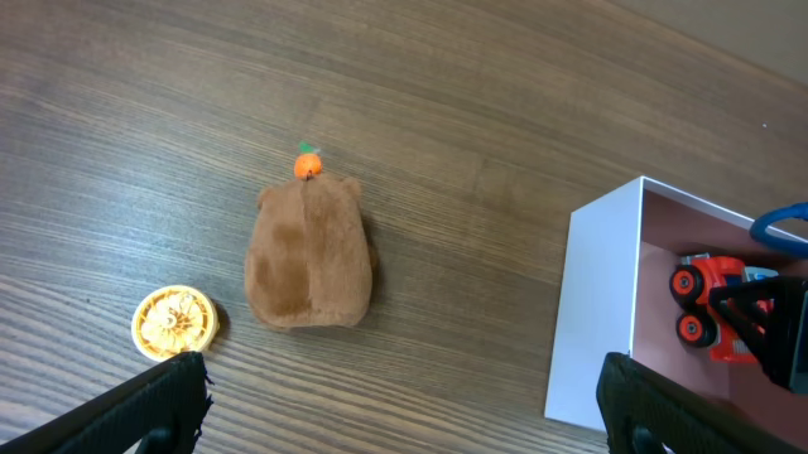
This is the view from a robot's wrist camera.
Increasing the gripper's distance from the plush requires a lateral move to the right.
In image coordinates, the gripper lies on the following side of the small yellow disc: right.
